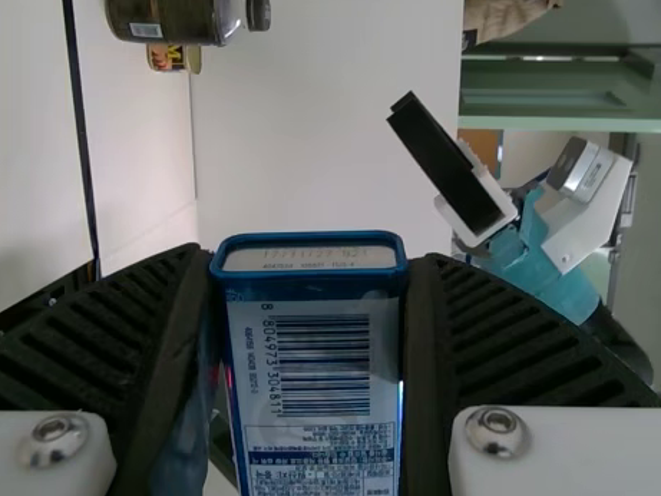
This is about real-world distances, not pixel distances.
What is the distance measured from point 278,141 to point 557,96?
4.465ft

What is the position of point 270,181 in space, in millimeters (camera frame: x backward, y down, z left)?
(-846, -101, 90)

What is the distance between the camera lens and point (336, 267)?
0.113 m

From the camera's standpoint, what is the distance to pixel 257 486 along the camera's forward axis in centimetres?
13.2

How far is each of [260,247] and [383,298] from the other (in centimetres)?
2.9

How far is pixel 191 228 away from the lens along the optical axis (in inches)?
33.76

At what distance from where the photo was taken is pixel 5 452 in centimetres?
6.6

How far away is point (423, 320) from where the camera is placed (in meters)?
0.098

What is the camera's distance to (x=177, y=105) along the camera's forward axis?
77.2cm

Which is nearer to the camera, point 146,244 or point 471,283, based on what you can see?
point 471,283

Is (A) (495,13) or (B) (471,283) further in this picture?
(A) (495,13)

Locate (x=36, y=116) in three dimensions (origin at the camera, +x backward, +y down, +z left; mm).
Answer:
(-478, -112, 251)

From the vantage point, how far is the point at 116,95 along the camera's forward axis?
60.8 centimetres

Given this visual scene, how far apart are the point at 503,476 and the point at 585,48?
2.603 m

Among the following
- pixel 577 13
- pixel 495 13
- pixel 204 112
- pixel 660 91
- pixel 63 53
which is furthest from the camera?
pixel 577 13

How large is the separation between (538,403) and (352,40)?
0.759 metres

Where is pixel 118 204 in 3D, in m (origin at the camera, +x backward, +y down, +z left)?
(-0.629, -0.049, 0.236)

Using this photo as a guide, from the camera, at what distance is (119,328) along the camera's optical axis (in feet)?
0.315

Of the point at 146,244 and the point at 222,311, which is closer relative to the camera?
the point at 222,311

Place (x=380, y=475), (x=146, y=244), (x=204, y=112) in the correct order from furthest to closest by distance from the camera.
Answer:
1. (x=204, y=112)
2. (x=146, y=244)
3. (x=380, y=475)

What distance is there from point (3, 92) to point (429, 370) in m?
0.463

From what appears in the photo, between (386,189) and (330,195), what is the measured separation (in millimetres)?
85

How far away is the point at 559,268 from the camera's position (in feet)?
1.242
